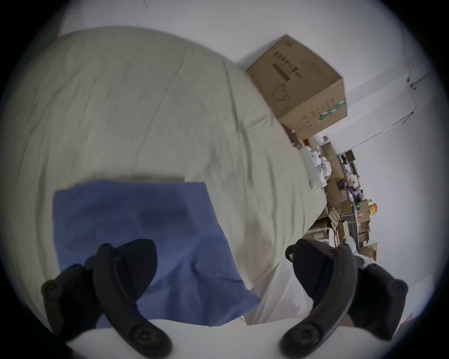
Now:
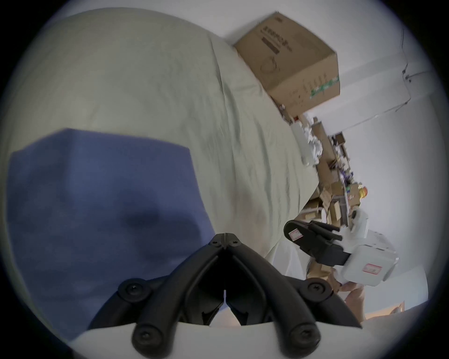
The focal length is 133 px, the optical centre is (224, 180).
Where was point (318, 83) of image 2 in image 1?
[325, 108]
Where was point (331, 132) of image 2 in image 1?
[341, 150]
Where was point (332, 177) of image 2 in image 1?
[341, 196]
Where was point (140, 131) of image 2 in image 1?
[175, 175]
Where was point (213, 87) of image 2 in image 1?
[230, 126]
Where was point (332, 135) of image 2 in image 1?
[341, 153]
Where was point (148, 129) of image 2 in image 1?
[181, 174]
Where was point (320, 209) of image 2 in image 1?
[328, 229]
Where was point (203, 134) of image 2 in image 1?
[223, 175]
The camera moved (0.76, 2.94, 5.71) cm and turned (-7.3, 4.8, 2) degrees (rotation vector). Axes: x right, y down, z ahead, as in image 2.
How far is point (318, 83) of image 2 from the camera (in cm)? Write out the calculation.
In image 1: (325, 108)
Lens distortion: too large to triangulate
Depth ≈ 53.6 cm
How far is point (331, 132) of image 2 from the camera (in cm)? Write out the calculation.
In image 1: (341, 150)
Lens distortion: too large to triangulate
Depth ≈ 204.9 cm
